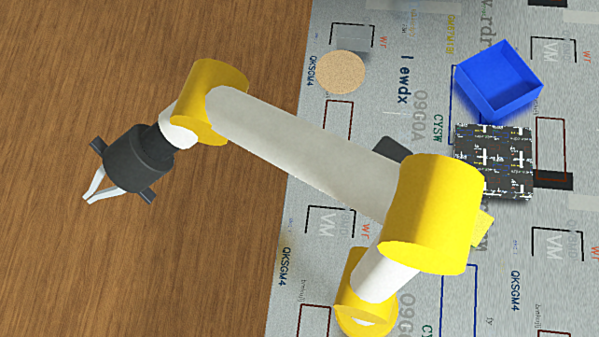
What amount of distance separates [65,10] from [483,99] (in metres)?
1.759

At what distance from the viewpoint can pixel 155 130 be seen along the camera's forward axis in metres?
0.924

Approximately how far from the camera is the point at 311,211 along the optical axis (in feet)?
3.994

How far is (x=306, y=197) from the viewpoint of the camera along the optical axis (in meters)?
1.228

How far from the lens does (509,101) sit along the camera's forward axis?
1270 millimetres

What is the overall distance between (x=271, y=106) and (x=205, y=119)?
0.099 metres

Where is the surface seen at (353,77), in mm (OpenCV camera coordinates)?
(105, -177, 1313)

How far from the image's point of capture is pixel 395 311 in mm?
1104

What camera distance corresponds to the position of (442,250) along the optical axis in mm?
575

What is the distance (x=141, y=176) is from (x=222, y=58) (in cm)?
143.8

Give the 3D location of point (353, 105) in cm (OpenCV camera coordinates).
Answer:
(10.3, -12.0, 129.3)

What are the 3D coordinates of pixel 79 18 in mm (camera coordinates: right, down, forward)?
(-791, -541, 2433)

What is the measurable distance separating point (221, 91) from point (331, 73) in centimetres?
50.1

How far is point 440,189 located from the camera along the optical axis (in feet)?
1.946

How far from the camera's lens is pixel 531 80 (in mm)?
1259

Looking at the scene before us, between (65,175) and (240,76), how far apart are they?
1478 millimetres

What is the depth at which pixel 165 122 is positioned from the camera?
35.66 inches

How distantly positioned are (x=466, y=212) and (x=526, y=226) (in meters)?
0.637
